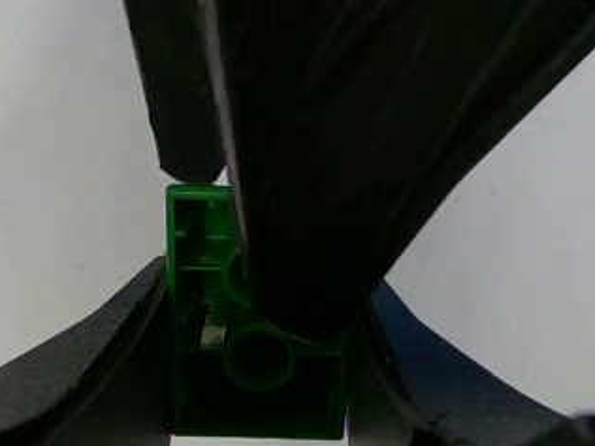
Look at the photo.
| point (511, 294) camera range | 419 millimeters |
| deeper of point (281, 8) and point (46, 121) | point (46, 121) |
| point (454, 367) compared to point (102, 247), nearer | point (454, 367) |
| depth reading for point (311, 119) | 88 millimeters |
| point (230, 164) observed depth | 91 millimeters |
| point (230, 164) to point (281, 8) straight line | 20 millimeters |
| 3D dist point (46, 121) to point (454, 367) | 360 millimeters |
